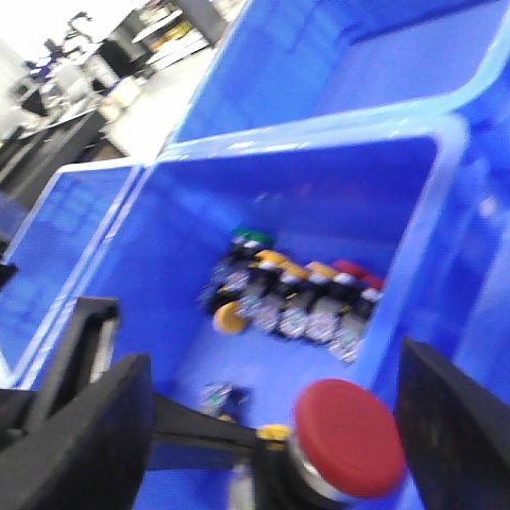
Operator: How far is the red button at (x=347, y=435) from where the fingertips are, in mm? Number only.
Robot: 57
